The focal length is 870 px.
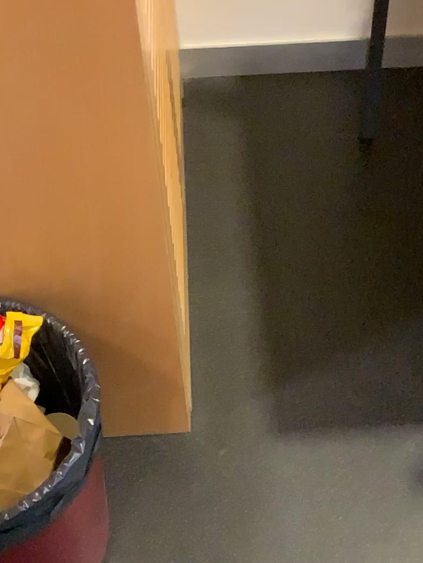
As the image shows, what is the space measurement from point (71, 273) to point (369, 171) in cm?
93

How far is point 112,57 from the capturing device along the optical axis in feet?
3.05

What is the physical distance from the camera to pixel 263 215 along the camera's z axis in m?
1.82

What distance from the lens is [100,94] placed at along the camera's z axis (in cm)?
97

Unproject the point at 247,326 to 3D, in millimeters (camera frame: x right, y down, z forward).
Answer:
(67, 84, 1622)

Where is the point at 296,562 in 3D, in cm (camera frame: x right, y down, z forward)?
(13, 43, 130)

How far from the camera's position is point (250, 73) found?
2.14 m

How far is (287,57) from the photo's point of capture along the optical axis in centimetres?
213

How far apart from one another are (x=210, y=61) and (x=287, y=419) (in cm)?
102

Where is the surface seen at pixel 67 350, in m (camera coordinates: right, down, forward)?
(-0.20, 0.09, 1.18)

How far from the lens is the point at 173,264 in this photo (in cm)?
120

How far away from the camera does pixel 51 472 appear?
111 cm

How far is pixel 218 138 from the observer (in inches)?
78.7

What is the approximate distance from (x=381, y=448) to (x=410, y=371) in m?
0.18

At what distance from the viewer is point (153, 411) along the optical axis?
1.44m
